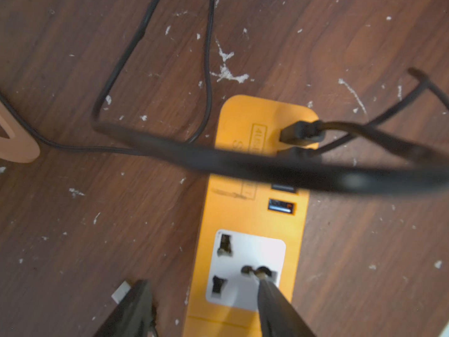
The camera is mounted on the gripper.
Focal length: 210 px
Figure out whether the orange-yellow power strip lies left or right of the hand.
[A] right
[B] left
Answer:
A
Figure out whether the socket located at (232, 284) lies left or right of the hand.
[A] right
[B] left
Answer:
A
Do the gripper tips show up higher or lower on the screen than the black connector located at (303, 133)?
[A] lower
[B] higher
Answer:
A
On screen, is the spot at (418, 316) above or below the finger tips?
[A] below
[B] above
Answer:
A
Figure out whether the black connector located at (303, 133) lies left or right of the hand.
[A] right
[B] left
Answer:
A
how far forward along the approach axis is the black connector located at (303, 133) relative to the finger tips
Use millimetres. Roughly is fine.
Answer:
23 mm
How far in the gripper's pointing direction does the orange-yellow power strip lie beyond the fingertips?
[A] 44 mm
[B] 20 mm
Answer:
B
